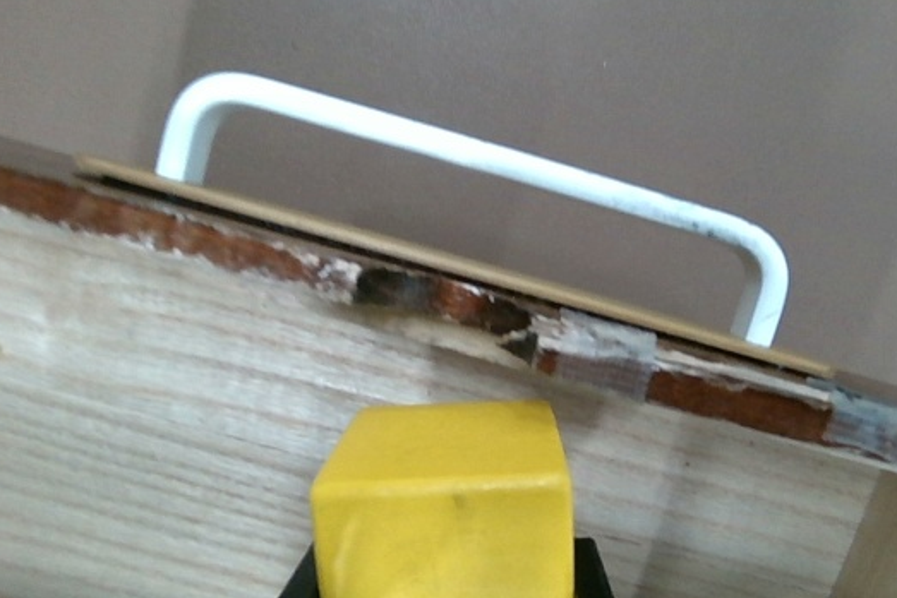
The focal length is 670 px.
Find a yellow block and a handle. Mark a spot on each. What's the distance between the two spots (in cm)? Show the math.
Yellow block: pixel (443, 511), depth ≈ 12.1 cm
Handle: pixel (216, 93), depth ≈ 16.3 cm
Offset in the image plane ≈ 10.9 cm
Depth offset = 16.3 − 12.1 = 4.2 cm
Total distance = √(offset in the image plane² + depth offset²) = √(10.9² + 4.2²) = 11.7 cm
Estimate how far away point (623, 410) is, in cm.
20.9
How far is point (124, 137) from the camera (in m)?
0.31
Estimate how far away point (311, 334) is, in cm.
20.4
